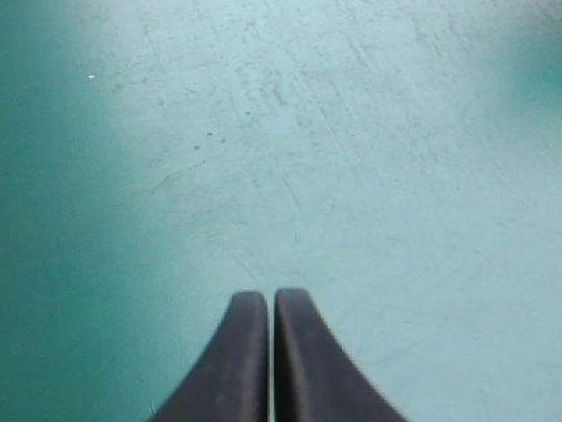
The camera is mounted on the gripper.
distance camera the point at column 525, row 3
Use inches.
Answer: 18.4 in
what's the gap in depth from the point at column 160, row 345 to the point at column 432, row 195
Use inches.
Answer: 2.0 in
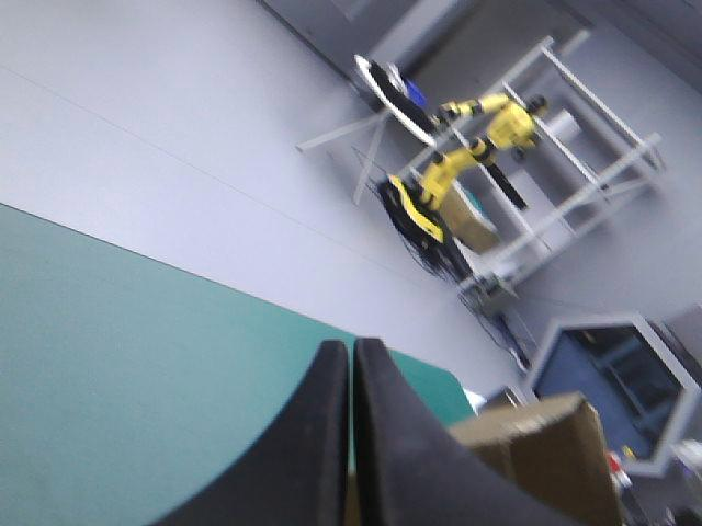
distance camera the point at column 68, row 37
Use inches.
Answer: 98.1 in
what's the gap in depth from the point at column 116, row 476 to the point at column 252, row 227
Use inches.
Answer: 86.5 in
